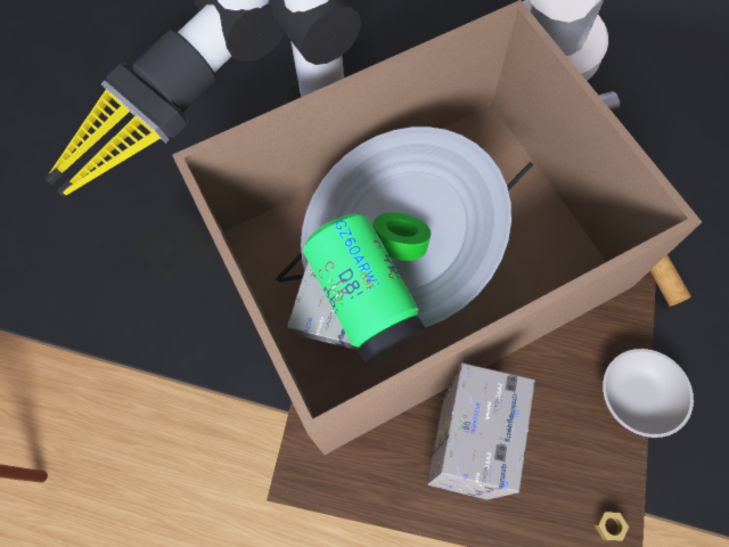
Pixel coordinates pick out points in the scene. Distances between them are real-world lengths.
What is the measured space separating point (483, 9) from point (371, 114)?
31.0cm

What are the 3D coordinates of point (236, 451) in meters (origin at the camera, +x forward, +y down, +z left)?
(1.577, 0.444, 0.319)

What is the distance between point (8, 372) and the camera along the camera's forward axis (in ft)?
5.459

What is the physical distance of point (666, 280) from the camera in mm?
713

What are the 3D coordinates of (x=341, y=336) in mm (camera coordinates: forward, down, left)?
(599, 60, 22)

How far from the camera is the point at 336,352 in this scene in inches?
27.96

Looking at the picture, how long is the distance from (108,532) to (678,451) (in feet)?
4.391

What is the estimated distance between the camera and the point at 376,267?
1.821ft

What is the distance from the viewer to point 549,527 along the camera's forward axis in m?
0.642

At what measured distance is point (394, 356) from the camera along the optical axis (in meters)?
0.707

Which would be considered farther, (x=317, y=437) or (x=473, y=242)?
(x=473, y=242)

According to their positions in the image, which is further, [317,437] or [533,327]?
[533,327]

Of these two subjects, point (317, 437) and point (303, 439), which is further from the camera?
point (303, 439)

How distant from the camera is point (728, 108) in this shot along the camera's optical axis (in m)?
0.822

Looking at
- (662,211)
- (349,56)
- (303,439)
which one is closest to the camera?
(662,211)

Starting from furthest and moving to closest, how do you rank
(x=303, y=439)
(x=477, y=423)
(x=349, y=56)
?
(x=349, y=56) > (x=303, y=439) > (x=477, y=423)

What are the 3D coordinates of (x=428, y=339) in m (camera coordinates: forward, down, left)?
(0.714, 0.074, -0.073)

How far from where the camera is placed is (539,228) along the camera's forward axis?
29.96 inches

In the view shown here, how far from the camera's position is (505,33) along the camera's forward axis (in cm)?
70.1

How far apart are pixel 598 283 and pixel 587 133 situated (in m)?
0.173

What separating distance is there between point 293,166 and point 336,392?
0.847ft

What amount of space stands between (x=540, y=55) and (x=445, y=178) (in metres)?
0.168

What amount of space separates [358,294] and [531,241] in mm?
297
